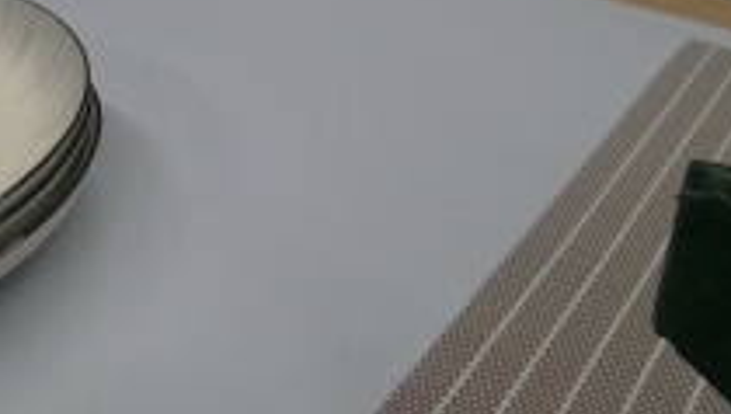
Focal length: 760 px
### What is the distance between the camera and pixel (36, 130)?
Pixel (36, 130) appears at a camera distance of 0.257 meters.

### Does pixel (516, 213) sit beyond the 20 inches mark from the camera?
no

